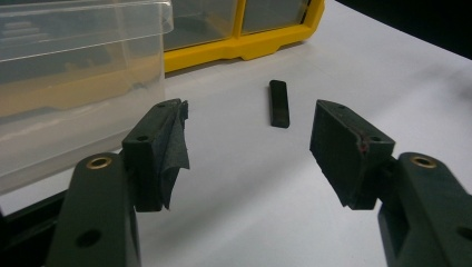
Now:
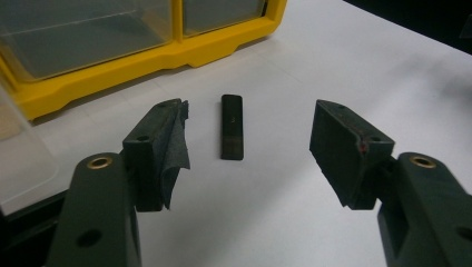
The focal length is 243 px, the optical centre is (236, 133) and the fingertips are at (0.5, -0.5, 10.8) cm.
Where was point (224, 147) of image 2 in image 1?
[273, 117]
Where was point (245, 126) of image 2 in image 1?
[289, 105]
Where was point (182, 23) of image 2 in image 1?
[241, 23]
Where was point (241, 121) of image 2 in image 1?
[286, 100]
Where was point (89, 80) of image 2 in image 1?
[171, 60]
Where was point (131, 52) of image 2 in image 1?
[201, 43]
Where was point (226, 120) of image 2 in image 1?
[274, 98]
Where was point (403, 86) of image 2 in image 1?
[423, 88]
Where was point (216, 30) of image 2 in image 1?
[264, 31]
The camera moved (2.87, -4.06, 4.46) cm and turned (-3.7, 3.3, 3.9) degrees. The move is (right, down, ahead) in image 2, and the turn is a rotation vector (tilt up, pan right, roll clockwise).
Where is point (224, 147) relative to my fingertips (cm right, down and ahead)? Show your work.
Match in image 1: (273, 117)
Lens distortion: small
Corrected for the turn = (273, 117) rotated by (3.7, -3.3, -3.9) degrees = (257, 99)
Shift in y = 99 − 147 = -48 px
Pixels from centre = 99 − 133 = -34 px
Depth = (focal length × move down − pixels from centre × move ahead) ÷ shift = (243 × (-4.06) − (-34) × 4.46) ÷ (-48) = (-986.58 − (-151.64)) ÷ (-48) = -834.94 ÷ (-48) = 17.4 cm
Right of the camera = (x − centre x) × depth ÷ focal length = (224 − 236) × 17.4 ÷ 243 = -0.9 cm
Down from the camera = (y − centre y) × depth ÷ focal length = (147 − 133) × 17.4 ÷ 243 = 1.0 cm
Offset = (right, down, depth) − fingertips = (-0.9, 1.0, 17.4) − (0.5, -0.5, 10.8) = (-1.4, 1.5, 6.6) cm
Is that point where the fingertips would close? no
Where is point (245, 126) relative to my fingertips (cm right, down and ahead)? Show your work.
Match in image 1: (289, 105)
Lens distortion: small
Corrected for the turn = (289, 105) rotated by (3.7, -3.3, -3.9) degrees = (272, 86)
Shift in y = 86 − 126 = -40 px
Pixels from centre = 86 − 133 = -47 px
Depth = (focal length × move down − pixels from centre × move ahead) ÷ shift = (243 × (-4.06) − (-47) × 4.46) ÷ (-40) = (-986.58 − (-209.62)) ÷ (-40) = -776.96 ÷ (-40) = 19.4 cm
Right of the camera = (x − centre x) × depth ÷ focal length = (245 − 236) × 19.4 ÷ 243 = 0.7 cm
Down from the camera = (y − centre y) × depth ÷ focal length = (126 − 133) × 19.4 ÷ 243 = -0.6 cm
Offset = (right, down, depth) − fingertips = (0.7, -0.6, 19.4) − (0.5, -0.5, 10.8) = (0.2, -0.1, 8.6) cm
Is that point where the fingertips would close? no
